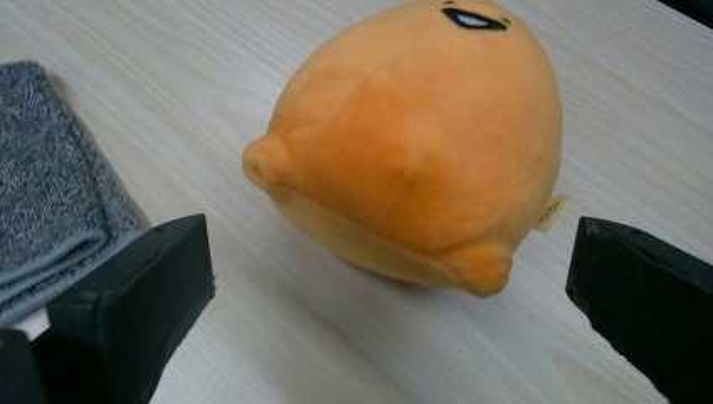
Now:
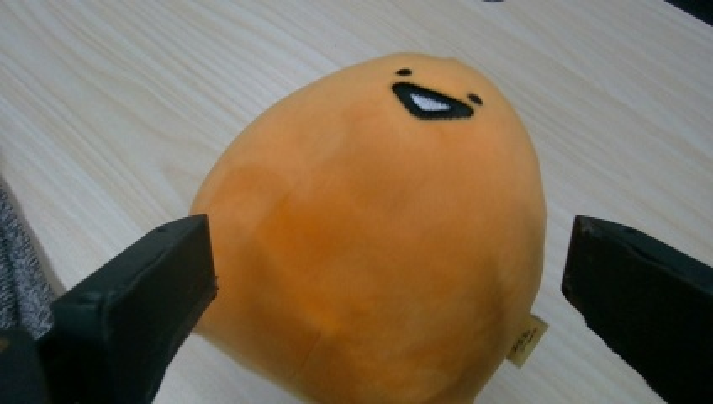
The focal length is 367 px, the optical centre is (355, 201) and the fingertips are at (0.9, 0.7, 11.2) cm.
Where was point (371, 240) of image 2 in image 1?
[437, 105]
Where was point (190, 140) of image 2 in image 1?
[241, 88]
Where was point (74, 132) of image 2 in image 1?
[138, 79]
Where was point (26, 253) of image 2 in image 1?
[104, 171]
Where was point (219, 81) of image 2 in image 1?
[264, 42]
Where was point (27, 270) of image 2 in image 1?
[108, 184]
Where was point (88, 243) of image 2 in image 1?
[155, 168]
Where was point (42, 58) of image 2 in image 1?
[106, 18]
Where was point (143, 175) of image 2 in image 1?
[201, 115]
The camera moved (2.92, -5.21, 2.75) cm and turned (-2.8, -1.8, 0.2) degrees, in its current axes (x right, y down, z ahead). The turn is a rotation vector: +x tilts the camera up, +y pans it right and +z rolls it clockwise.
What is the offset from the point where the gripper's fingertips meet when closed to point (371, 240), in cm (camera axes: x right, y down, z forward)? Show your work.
Match in image 1: (437, 105)
Lens distortion: small
Corrected for the turn = (437, 105) rotated by (2.8, 1.8, -0.2) degrees = (450, 84)
Shift in y = 84 - 240 = -156 px
Pixels from centre = 84 - 201 = -117 px
Depth = (focal length * move down - pixels from centre * move ahead) / shift = (367 * (-5.21) - (-117) * 2.75) / (-156) = (-1912.07 - (-321.75)) / (-156) = -1590.32 / (-156) = 10.2 cm
Right of the camera = (x - centre x) * depth / focal length = (371 - 355) * 10.2 / 367 = 0.4 cm
Down from the camera = (y - centre y) * depth / focal length = (240 - 201) * 10.2 / 367 = 1.1 cm
From the fingertips = (right, down, depth) - fingertips = (0.4, 1.1, 10.2) - (0.9, 0.7, 11.2) = (-0.5, 0.4, -1.0) cm
Between the fingers? yes
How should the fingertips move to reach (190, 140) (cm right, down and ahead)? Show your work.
Match in image 1: (241, 88)
Lens distortion: small
Corrected for the turn = (241, 88) rotated by (2.8, 1.8, -0.2) degrees = (251, 70)
Shift in y = 70 - 140 = -70 px
Pixels from centre = 70 - 201 = -131 px
Depth = (focal length * move down - pixels from centre * move ahead) / shift = (367 * (-5.21) - (-131) * 2.75) / (-70) = (-1912.07 - (-360.25)) / (-70) = -1551.82 / (-70) = 22.2 cm
Right of the camera = (x - centre x) * depth / focal length = (190 - 355) * 22.2 / 367 = -10.0 cm
Down from the camera = (y - centre y) * depth / focal length = (140 - 201) * 22.2 / 367 = -3.7 cm
From the fingertips = (right, down, depth) - fingertips = (-10.0, -3.7, 22.2) - (0.9, 0.7, 11.2) = (-10.9, -4.4, 11.0) cm
Between the fingers? no
